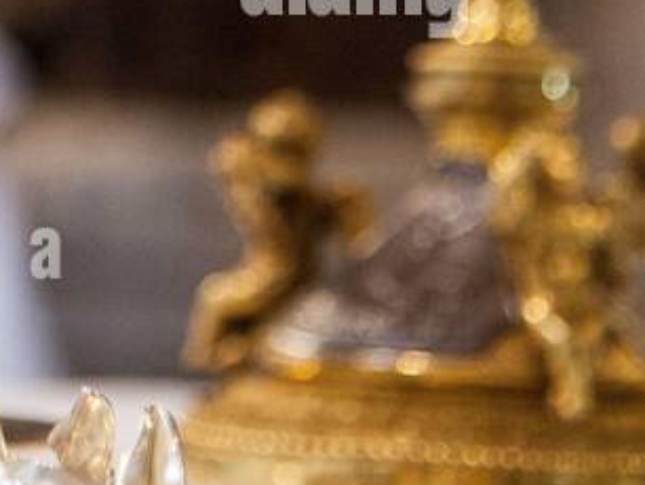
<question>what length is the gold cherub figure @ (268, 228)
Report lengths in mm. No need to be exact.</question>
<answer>55</answer>
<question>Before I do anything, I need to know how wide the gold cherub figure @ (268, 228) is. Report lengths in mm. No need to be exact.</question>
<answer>28</answer>
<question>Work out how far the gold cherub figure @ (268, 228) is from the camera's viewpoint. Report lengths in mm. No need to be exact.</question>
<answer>1147</answer>
